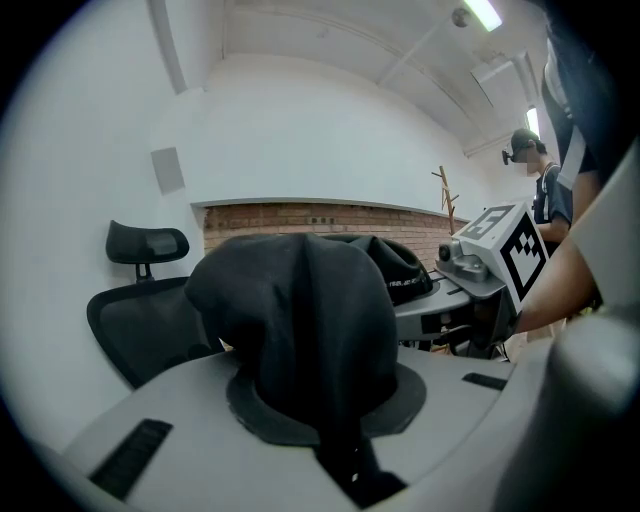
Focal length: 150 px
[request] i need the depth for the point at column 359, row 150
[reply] 93.0cm
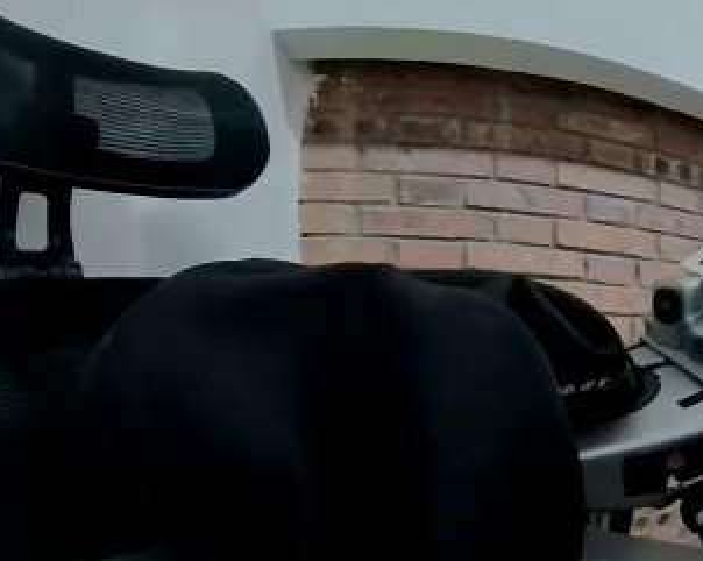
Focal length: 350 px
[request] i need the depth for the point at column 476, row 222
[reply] 61.0cm
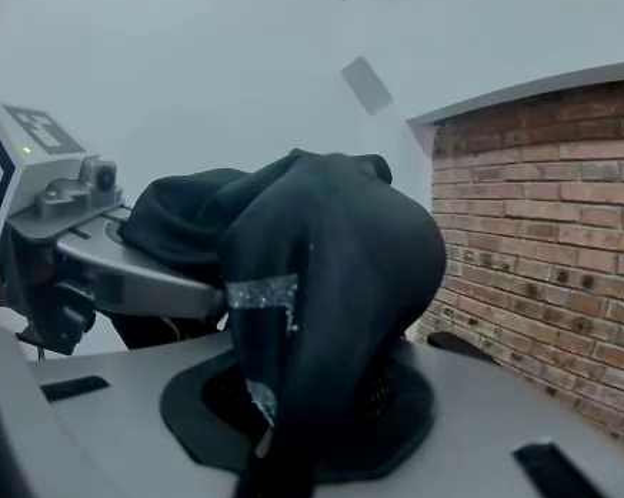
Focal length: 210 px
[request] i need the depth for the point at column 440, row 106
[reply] 57.7cm
